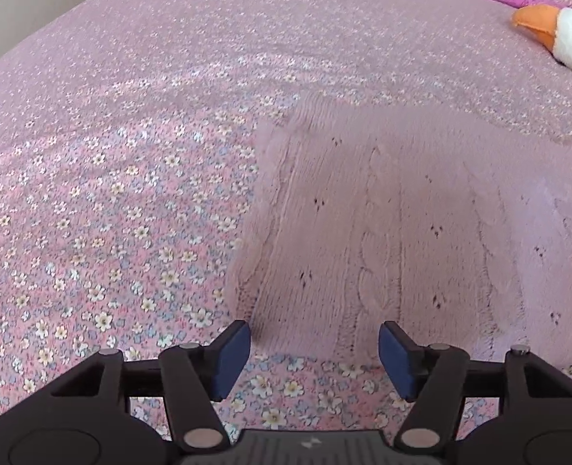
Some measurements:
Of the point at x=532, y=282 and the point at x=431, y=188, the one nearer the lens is the point at x=532, y=282.
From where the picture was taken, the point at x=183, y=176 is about 0.262m away.
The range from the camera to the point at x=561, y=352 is 0.150m.
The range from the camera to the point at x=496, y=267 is 0.180m.
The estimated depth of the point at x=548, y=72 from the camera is 0.416m.
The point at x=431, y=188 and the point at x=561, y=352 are 0.129m apart.
